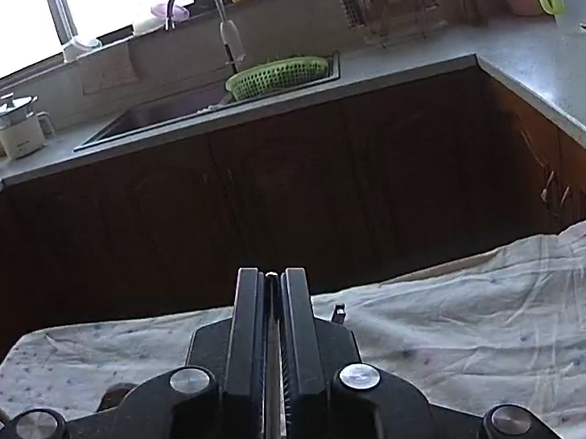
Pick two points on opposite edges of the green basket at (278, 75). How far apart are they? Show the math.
Physical size ≈ 29.3 cm
Edge pixels: (227, 90), (329, 61)
Size in pixels = √((329 − 227)² + (90 − 61)²) = 106 px
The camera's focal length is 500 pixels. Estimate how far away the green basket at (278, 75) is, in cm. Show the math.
Distance from the camera = focal length × physical size / size in pixels = 500 × 29.3 / 106 = 138.2 cm
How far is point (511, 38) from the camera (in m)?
1.111
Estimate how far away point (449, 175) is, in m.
1.206
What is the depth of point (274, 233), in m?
1.335
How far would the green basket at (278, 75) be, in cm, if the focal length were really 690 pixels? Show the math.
Distance from the camera = focal length × physical size / size in pixels = 690 × 29.3 / 106 = 190.7 cm
